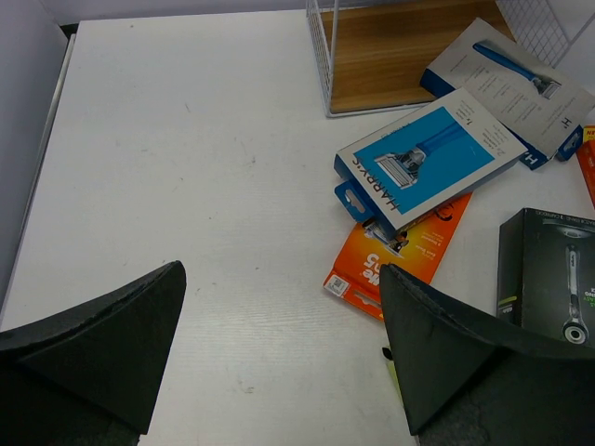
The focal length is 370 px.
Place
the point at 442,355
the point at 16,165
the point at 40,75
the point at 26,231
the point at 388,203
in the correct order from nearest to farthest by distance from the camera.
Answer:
the point at 442,355 → the point at 388,203 → the point at 26,231 → the point at 16,165 → the point at 40,75

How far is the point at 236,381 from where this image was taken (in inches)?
15.04

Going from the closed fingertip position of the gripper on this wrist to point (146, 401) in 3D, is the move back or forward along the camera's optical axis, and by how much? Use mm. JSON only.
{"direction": "back", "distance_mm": 39}

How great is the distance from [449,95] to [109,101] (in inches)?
18.41

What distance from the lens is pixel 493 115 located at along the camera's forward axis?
0.45 metres

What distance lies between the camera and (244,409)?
372mm

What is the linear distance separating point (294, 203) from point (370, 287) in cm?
14.2

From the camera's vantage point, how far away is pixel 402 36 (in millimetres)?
538

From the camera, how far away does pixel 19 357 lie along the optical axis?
61mm

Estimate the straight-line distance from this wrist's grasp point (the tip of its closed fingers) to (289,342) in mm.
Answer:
268

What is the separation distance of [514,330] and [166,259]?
408mm

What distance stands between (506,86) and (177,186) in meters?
0.44

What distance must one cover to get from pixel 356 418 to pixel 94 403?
0.34m

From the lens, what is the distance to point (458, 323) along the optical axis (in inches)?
3.35

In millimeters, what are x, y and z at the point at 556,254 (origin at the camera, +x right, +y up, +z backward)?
(264, -27, -365)

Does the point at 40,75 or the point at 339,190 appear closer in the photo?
the point at 339,190

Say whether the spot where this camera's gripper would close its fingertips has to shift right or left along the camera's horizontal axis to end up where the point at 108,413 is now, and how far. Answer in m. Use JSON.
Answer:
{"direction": "left", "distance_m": 0.041}

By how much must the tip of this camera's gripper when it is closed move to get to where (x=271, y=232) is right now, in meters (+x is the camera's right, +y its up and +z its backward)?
(-0.023, 0.010, -0.294)

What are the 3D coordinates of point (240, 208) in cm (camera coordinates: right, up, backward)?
(-6.9, 2.3, -45.7)

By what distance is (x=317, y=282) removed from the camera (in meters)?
0.42

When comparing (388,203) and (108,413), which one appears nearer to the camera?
(108,413)

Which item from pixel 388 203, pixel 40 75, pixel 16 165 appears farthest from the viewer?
pixel 40 75

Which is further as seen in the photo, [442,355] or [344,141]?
[344,141]

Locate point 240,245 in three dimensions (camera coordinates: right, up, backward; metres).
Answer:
(-0.066, -0.022, -0.438)

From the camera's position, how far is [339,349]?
1.280 ft

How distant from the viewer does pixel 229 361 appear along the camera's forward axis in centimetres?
38.9

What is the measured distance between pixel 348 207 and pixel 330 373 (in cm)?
17.8
